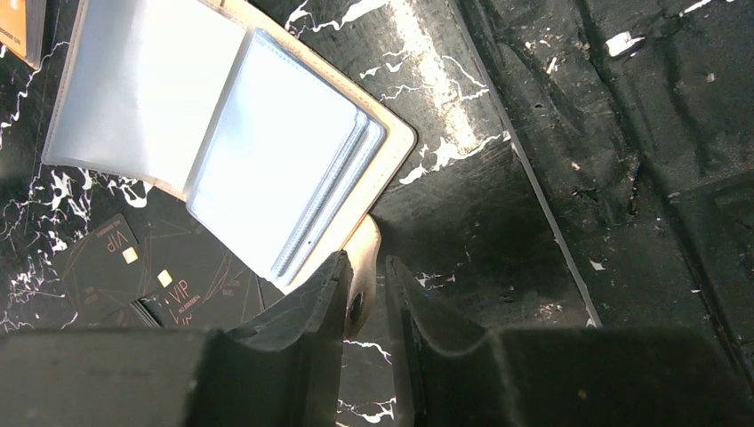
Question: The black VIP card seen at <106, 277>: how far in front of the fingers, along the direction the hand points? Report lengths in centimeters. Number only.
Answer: 5.4

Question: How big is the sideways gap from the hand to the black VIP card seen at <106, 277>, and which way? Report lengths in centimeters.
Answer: 18.1 left

